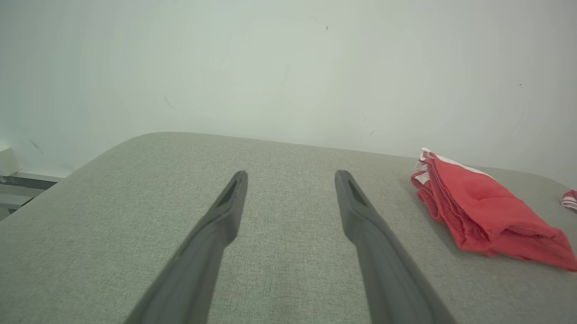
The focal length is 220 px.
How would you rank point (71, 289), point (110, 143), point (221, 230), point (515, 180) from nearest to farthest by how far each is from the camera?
point (221, 230) < point (71, 289) < point (515, 180) < point (110, 143)

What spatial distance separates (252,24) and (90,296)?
0.576 meters

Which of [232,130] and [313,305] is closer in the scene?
[313,305]

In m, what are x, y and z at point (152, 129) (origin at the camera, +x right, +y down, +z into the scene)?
(-0.401, -0.121, 0.632)

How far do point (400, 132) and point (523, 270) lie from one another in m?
0.469

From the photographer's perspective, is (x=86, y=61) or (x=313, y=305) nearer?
(x=313, y=305)

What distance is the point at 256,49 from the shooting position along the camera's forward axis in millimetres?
538

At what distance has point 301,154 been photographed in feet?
1.380

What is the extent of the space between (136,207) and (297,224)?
19.4cm

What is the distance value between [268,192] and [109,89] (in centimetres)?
59.5

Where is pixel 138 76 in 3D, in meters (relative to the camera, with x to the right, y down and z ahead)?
(-0.398, -0.250, 0.563)

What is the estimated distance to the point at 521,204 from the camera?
10.55 inches

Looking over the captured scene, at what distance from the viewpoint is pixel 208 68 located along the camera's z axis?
0.557 meters

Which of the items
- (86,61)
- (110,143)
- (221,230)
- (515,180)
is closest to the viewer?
(221,230)

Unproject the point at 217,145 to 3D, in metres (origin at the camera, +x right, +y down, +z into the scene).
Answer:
(-0.141, -0.051, 0.429)

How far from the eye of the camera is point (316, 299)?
7.52 inches

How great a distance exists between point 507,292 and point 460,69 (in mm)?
570

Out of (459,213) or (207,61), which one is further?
(207,61)

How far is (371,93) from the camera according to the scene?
58.7cm

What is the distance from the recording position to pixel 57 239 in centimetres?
21.2

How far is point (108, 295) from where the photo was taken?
176 mm

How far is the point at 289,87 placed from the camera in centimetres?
58.1

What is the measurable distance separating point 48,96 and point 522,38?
1.294 m
